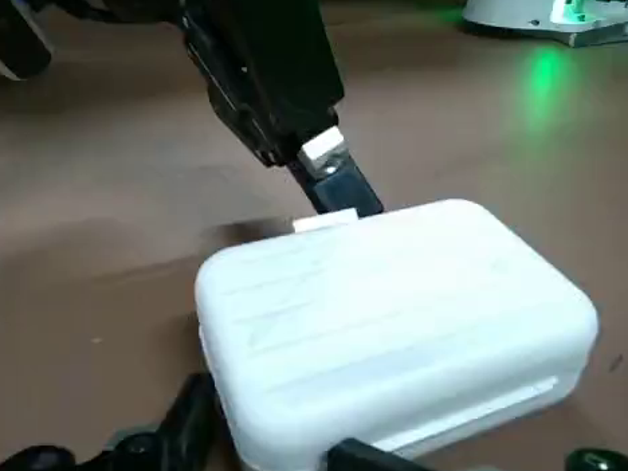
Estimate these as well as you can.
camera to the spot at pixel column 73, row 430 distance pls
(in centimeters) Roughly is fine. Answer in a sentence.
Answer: The spot at pixel column 73, row 430 sits 16 centimeters from the camera.
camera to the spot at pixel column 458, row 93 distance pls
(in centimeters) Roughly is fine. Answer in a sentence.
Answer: The spot at pixel column 458, row 93 sits 44 centimeters from the camera.
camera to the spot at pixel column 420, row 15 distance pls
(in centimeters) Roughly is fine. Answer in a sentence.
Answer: The spot at pixel column 420, row 15 sits 74 centimeters from the camera.
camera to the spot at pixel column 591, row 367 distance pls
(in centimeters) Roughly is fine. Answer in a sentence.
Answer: The spot at pixel column 591, row 367 sits 18 centimeters from the camera.
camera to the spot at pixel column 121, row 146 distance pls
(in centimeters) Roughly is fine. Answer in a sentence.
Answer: The spot at pixel column 121, row 146 sits 35 centimeters from the camera.
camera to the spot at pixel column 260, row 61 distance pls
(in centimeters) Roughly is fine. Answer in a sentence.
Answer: The spot at pixel column 260, row 61 sits 16 centimeters from the camera.
